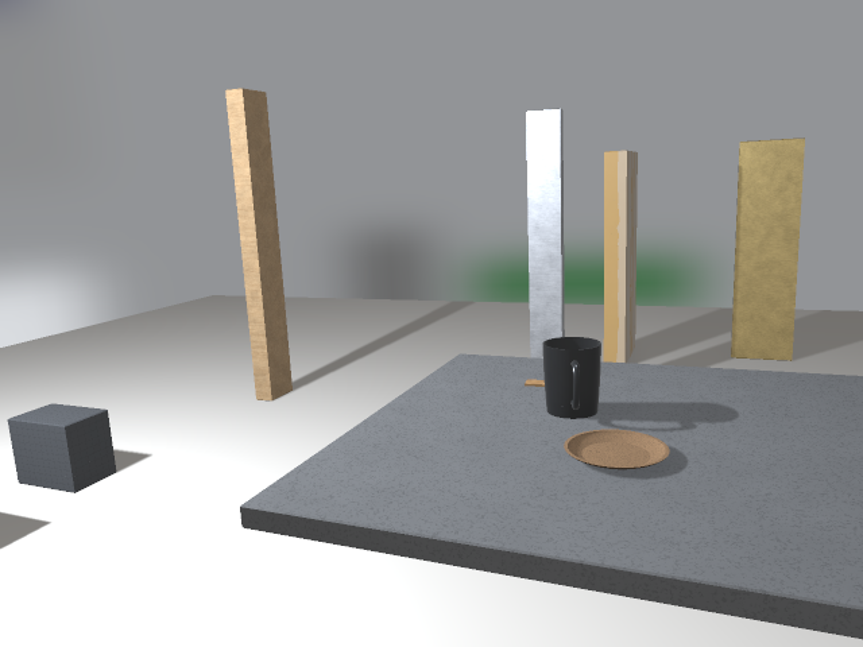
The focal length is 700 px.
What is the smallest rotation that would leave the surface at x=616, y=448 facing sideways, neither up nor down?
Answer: Approx. 89 degrees
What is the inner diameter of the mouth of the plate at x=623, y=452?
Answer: Approx. 12.3cm
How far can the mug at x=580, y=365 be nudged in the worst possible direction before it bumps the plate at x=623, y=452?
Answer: Approx. 5.5cm
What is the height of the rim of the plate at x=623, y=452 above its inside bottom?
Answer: Approx. 1.0cm
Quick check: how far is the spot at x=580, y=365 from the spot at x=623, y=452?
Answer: Approx. 16.3cm
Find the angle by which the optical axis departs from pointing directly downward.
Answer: Approx. 79 degrees
